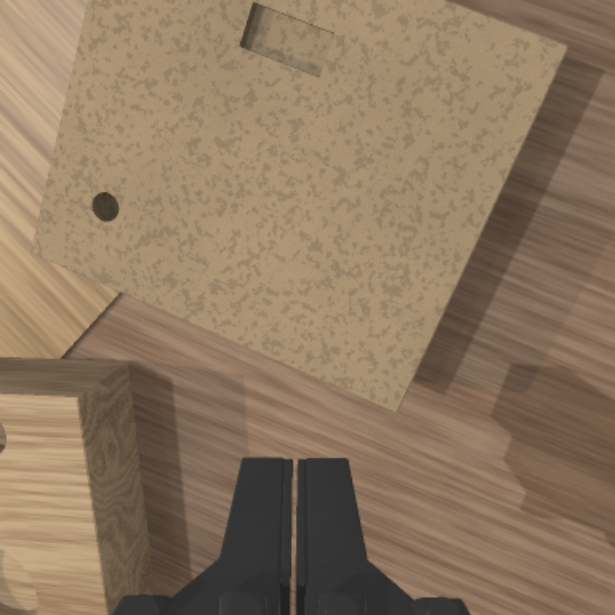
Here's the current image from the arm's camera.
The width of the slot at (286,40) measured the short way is 13 millimeters.
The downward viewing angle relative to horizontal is 70°.
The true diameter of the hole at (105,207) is 10 millimeters.
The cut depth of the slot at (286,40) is 5 millimeters.
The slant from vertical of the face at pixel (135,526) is 0°.
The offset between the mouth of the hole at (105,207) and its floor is 14 millimeters.
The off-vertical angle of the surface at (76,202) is 90°.
